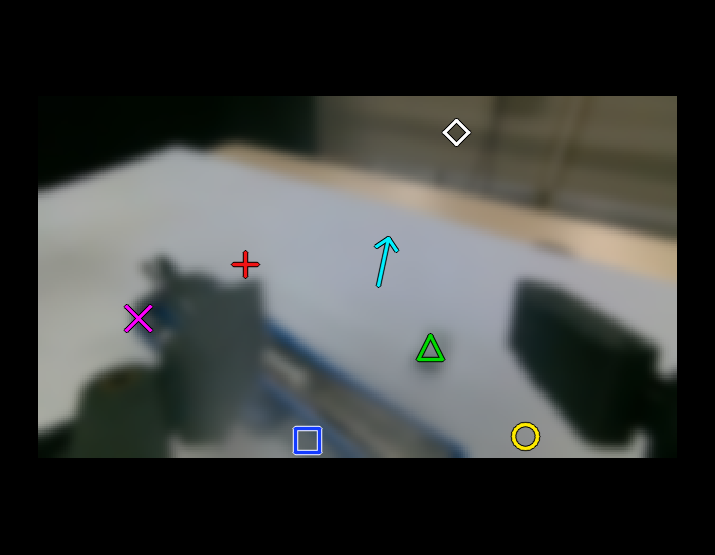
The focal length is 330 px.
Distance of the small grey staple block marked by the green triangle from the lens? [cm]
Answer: ~18.7 cm
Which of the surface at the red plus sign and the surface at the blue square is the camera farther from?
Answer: The surface at the red plus sign
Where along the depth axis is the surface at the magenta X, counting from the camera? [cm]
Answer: ~20.4 cm
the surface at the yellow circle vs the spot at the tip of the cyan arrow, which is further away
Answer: The spot at the tip of the cyan arrow
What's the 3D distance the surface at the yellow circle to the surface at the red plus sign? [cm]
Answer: ~22.3 cm
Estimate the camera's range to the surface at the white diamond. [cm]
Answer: ~127.6 cm
